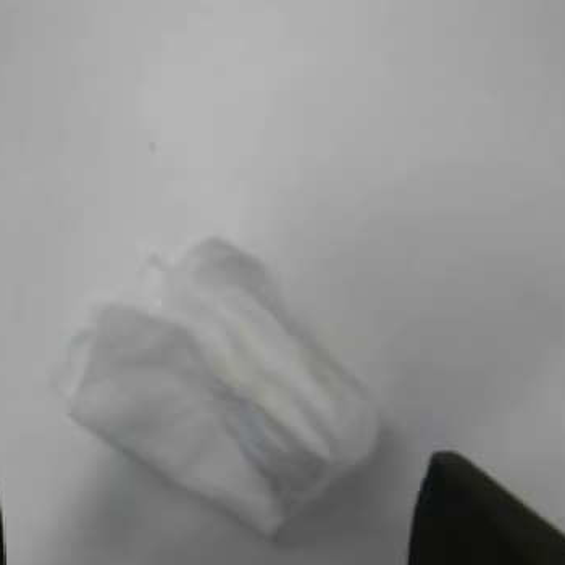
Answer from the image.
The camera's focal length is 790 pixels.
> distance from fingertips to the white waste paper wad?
5.8 cm
